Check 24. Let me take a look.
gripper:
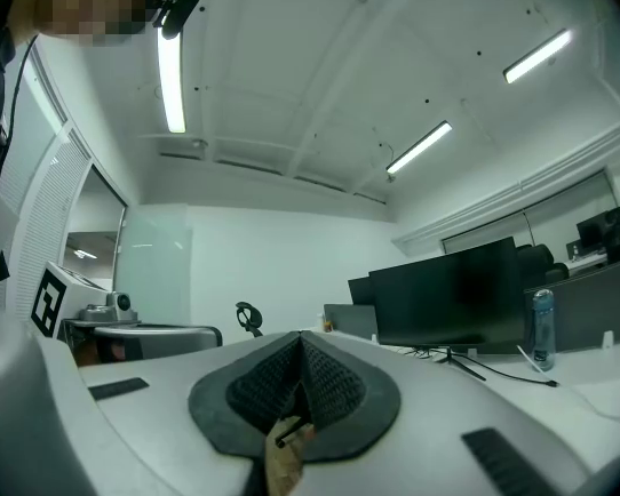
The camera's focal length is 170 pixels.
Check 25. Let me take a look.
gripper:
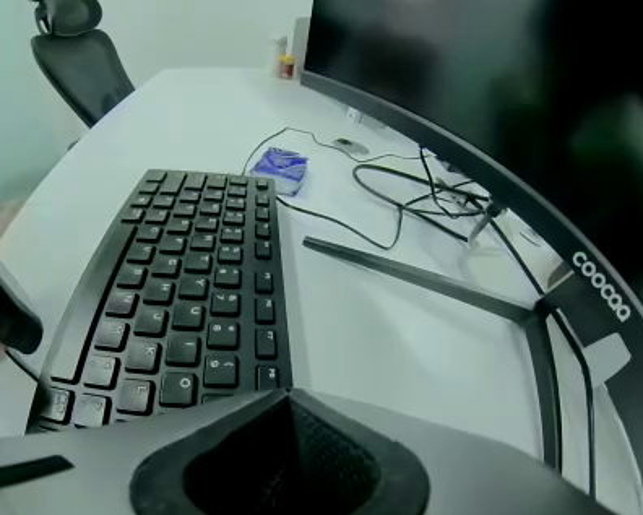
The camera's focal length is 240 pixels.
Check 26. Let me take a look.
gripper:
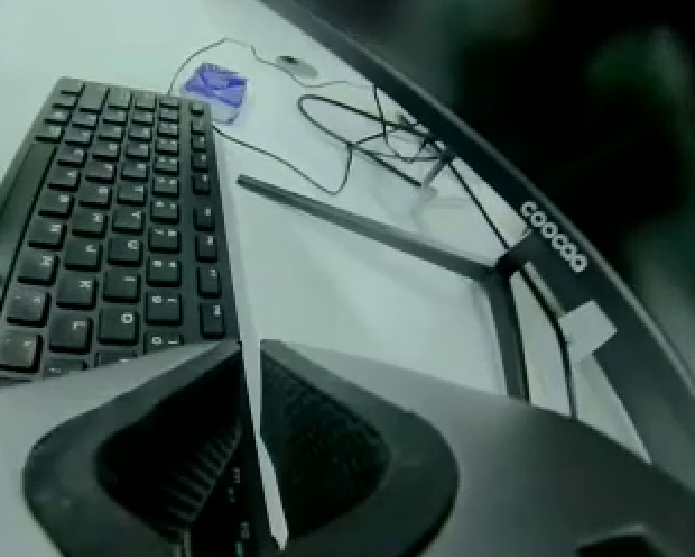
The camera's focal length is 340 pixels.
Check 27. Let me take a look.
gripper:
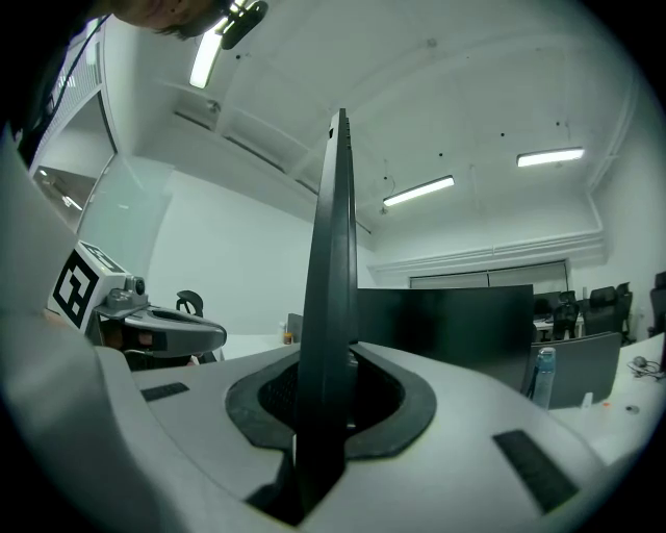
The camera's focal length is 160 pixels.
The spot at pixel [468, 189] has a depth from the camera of 2.43 metres.
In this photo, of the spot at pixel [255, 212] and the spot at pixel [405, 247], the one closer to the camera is the spot at pixel [255, 212].
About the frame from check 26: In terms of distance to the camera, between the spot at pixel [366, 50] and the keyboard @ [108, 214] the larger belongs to the spot at pixel [366, 50].
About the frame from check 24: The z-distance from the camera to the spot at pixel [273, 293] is 2.43 metres.
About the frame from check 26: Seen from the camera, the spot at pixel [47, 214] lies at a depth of 0.12 metres.
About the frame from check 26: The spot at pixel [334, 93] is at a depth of 0.41 metres.
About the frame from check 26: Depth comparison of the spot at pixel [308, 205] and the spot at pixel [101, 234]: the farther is the spot at pixel [308, 205].
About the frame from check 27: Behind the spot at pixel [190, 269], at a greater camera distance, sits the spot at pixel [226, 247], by 0.35 metres.
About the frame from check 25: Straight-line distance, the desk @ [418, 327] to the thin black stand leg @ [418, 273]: 0.05 metres.
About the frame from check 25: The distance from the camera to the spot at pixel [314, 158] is 0.35 metres.
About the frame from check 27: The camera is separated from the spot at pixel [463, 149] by 1.76 metres.
